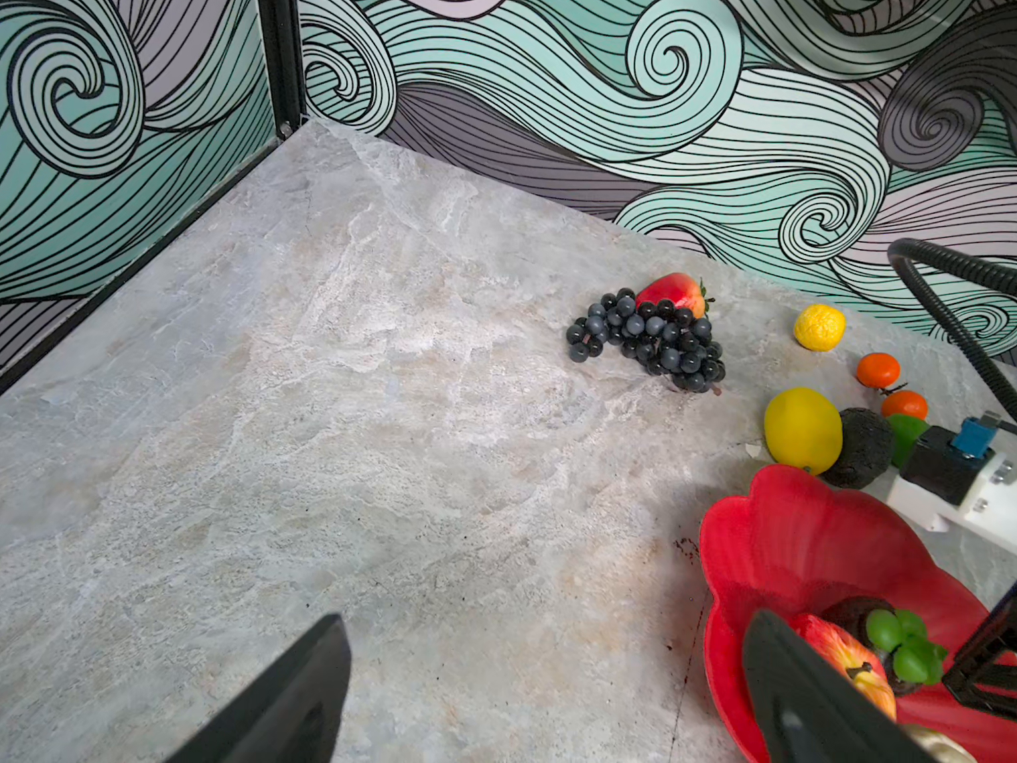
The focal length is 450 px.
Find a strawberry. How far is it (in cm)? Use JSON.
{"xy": [672, 291], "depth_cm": 48.9}
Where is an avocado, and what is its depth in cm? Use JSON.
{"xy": [859, 447], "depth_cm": 42.3}
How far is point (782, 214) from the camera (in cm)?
63.2
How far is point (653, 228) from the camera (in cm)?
66.2
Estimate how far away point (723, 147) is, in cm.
58.1
